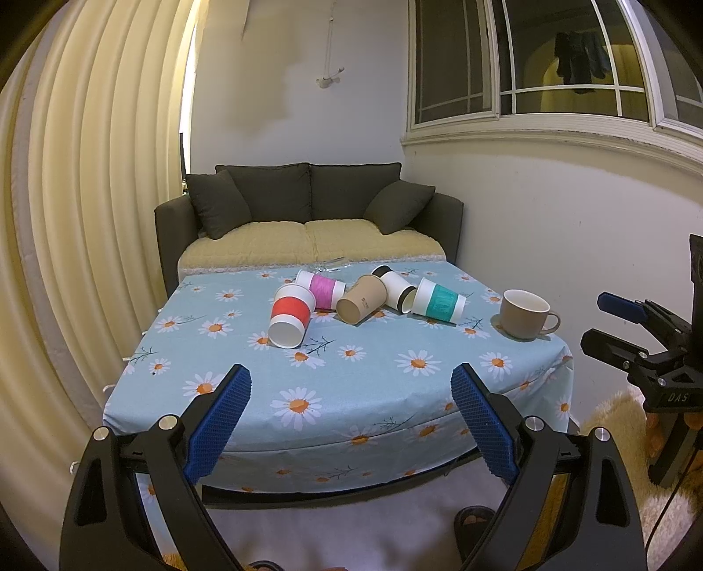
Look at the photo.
Q: distance camera the surface at (231,130)
Answer in centimeters.
A: around 131.4 cm
Q: Compute the depth of the surface at (239,296) in camera coordinates. Answer in centimeters.
A: around 55.7 cm
Q: Work out how far the surface at (481,507) is from the camera's viewpoint. Answer in centimeters.
A: around 44.7 cm
Q: What's the range from the camera to the surface at (519,236) (centimeters)?
A: around 84.2 cm
Q: I want to know how far the surface at (293,240) is from the camera. Answer in centimeters.
A: around 109.7 cm
Q: Between the surface at (293,240) and the surface at (481,507), what's the distance (centimeters)?
A: around 113.2 cm
Q: How far does the camera sit from the surface at (342,413) (centimeters)?
A: around 30.1 cm
Q: Range to the surface at (271,67) (centimeters)?
A: around 117.8 cm
